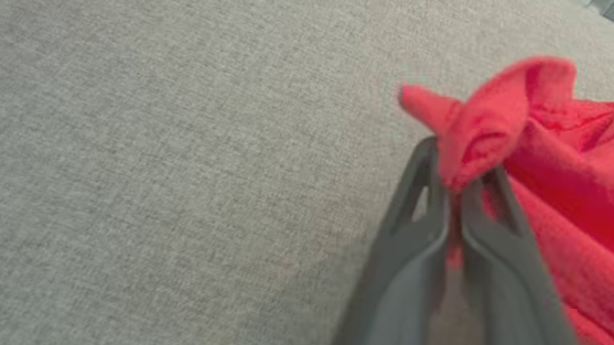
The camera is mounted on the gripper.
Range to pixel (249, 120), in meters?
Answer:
0.207
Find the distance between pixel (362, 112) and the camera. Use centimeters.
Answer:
22.3
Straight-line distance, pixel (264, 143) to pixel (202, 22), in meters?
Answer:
0.063
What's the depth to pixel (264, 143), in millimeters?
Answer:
203
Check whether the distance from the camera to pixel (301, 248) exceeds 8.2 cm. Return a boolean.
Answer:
True
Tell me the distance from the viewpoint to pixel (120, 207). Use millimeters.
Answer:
178
